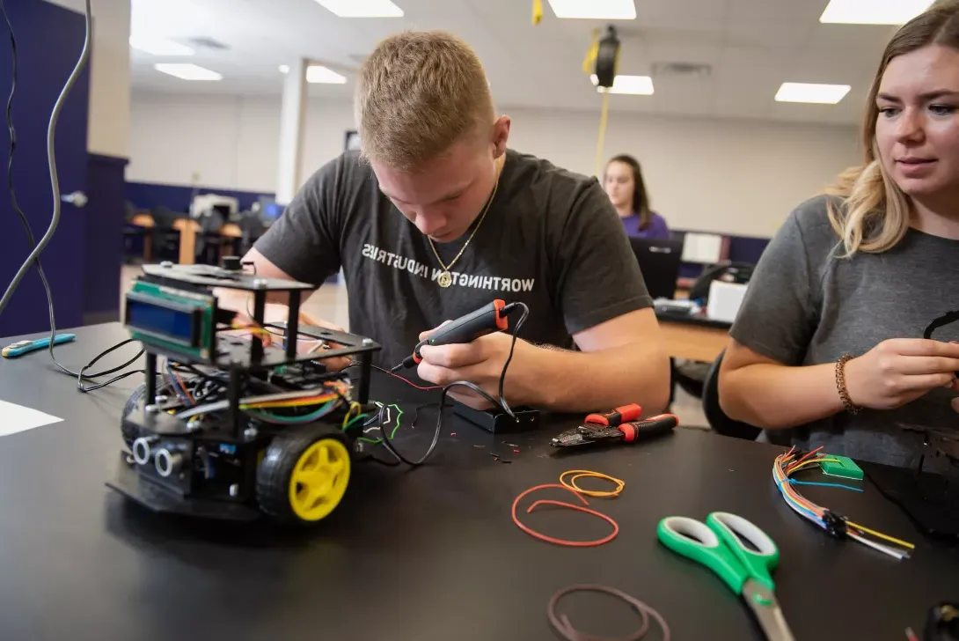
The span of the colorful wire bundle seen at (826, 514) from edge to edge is 4.1 cm.
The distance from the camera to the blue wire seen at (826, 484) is 78.5 cm.
